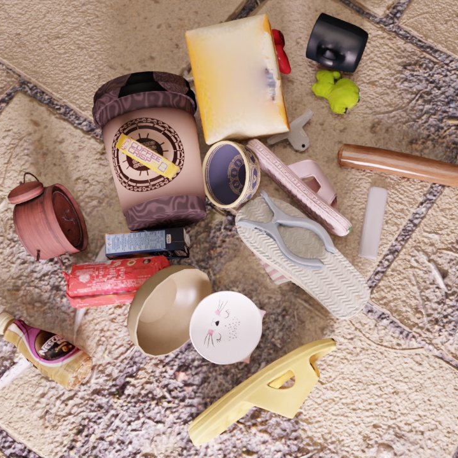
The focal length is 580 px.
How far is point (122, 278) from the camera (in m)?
0.901
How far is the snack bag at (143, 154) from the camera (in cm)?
88.1
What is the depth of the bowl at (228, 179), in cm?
100.2
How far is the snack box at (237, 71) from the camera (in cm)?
99.7
